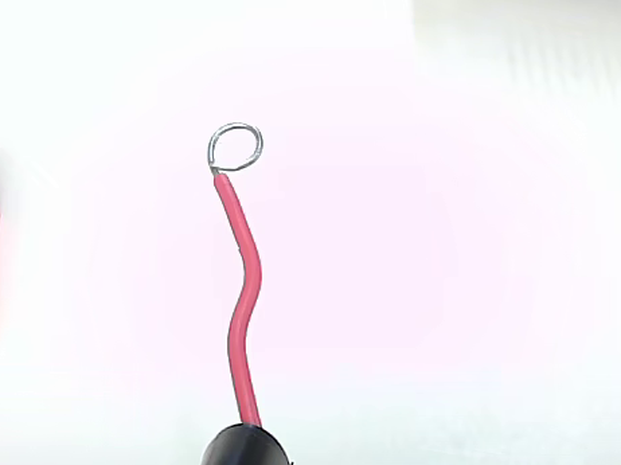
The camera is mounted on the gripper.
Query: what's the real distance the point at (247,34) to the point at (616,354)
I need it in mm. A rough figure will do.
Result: The distance is about 148 mm.
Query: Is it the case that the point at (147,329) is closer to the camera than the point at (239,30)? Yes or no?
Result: yes
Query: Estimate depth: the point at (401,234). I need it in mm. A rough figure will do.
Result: The depth is 251 mm.
